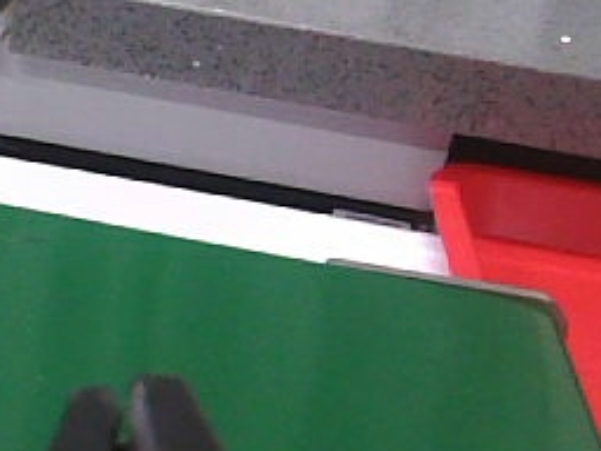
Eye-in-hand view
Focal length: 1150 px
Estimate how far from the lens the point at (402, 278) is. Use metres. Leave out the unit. 0.394
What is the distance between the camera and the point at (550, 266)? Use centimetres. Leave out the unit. 57.4
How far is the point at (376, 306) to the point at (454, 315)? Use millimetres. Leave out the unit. 25
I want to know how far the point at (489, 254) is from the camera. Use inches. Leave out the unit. 22.5
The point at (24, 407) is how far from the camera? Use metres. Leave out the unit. 0.295
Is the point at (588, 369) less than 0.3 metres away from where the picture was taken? No.
